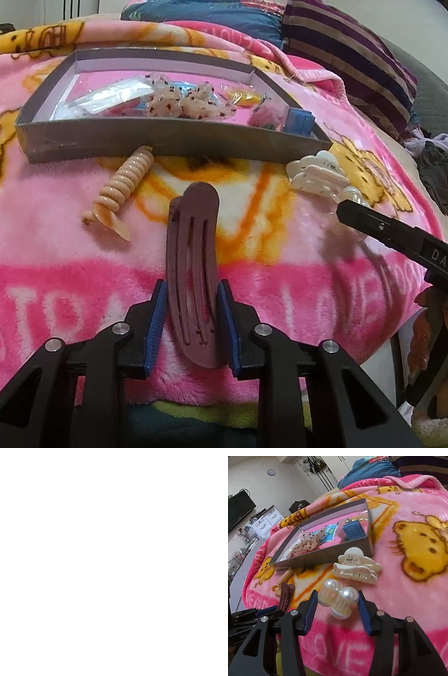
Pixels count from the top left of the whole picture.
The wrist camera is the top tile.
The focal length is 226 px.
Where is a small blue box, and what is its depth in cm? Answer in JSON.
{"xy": [299, 123], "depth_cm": 20.6}
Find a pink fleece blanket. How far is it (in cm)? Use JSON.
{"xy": [9, 256], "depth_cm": 10.8}
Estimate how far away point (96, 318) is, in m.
0.106
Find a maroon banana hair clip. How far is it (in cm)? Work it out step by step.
Pixel: (193, 263)
Endpoints: (165, 276), (218, 275)
Size in the image = sqrt((218 - 165)^2 + (276 - 275)^2) = 53 px
True size: about 2.9 cm
Depth = focal length * true size / size in the image = 226 * 2.9 / 53 = 12.4 cm
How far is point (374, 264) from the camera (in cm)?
17.3
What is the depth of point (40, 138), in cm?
13.1
